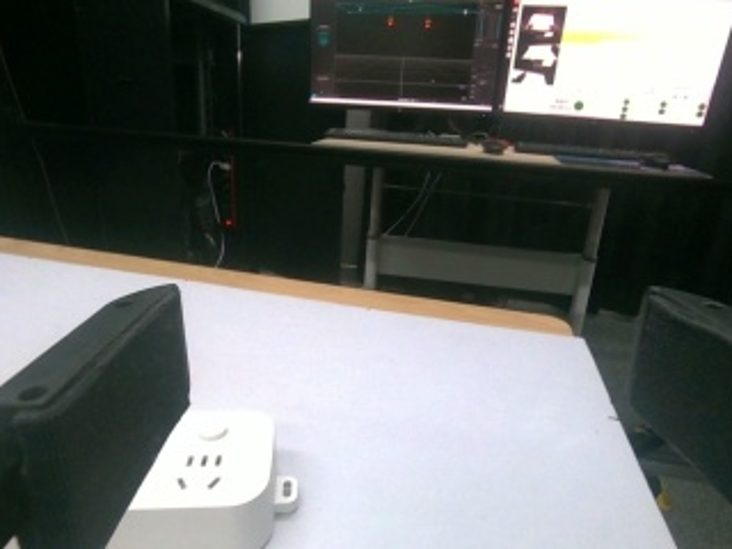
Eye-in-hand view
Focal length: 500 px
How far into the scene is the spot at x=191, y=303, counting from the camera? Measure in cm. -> 47.9
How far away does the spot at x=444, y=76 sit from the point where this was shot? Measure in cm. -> 168.1
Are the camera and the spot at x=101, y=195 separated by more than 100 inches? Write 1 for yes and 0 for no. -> 0
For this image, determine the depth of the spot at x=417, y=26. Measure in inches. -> 64.7
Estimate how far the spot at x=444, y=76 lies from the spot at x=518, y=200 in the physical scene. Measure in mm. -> 669
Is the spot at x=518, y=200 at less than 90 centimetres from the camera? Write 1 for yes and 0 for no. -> 0
